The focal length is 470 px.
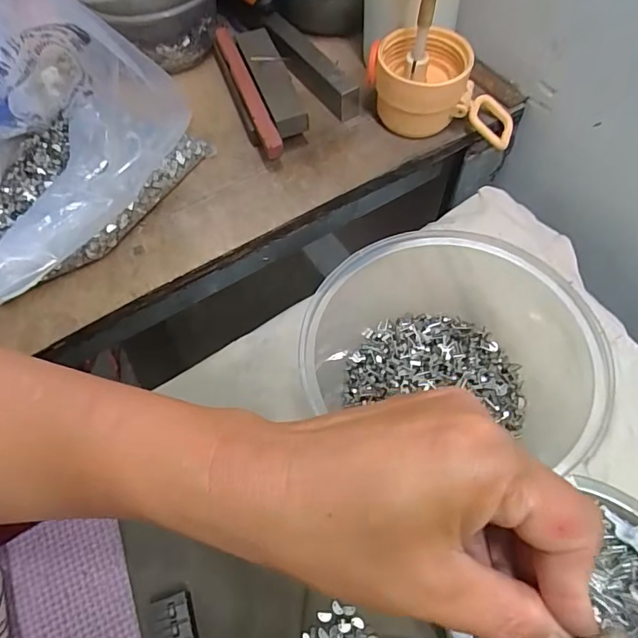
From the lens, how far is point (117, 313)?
302 millimetres

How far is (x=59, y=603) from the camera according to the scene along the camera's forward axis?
0.24m

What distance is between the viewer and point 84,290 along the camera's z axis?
0.996ft

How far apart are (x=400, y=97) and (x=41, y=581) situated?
1.183 feet

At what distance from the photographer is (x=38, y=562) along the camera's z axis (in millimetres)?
254

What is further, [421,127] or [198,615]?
[421,127]

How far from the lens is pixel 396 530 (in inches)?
5.01

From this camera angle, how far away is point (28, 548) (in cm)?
25.8

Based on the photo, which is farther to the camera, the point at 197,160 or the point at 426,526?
the point at 197,160

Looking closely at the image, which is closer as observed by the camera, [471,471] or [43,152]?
[471,471]

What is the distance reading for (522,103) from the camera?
360 mm

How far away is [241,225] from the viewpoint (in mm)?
322

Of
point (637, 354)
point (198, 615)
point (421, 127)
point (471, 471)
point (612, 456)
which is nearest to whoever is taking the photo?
point (471, 471)

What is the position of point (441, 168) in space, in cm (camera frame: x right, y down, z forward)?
(10.7, -13.2, 41.5)

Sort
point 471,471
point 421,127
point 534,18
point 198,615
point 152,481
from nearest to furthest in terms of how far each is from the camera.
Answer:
1. point 471,471
2. point 152,481
3. point 198,615
4. point 421,127
5. point 534,18

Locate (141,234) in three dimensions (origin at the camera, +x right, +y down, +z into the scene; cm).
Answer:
(-12.1, -5.7, 32.2)

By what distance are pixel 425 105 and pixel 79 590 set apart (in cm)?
35.5

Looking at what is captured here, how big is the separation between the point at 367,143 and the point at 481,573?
0.30 meters

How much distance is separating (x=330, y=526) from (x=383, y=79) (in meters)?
0.30

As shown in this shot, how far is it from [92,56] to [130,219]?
0.10 meters

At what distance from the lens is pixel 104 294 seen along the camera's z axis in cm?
30.1

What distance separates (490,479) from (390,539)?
0.03 m

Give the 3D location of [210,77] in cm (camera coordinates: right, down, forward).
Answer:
(-9.1, -20.2, 39.8)
